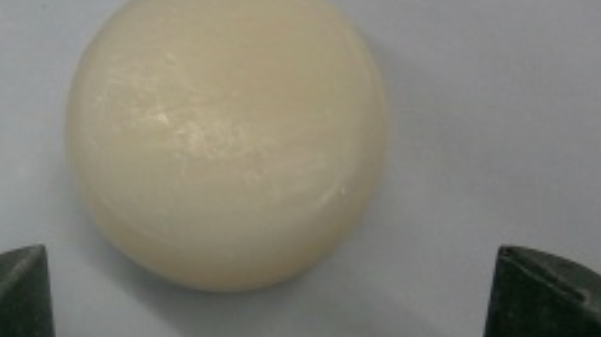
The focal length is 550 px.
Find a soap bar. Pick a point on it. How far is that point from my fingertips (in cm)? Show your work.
Where the fingertips would meet: at (268, 277), depth ≈ 11.2 cm
Soap bar: at (230, 129), depth ≈ 10.0 cm
Ahead = object depth − fingertip depth = 10.0 − 11.2 = -1.2 cm
Right of the fingertips ≈ -0.8 cm
Down from the fingertips ≈ -2.8 cm
Distance = √(ahead² + right² + down²) = √((-1.2)² + (-0.8)² + (-2.8)²) = 3.1 cm
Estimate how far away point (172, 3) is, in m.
0.107
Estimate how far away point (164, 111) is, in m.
0.100
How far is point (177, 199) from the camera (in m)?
0.098
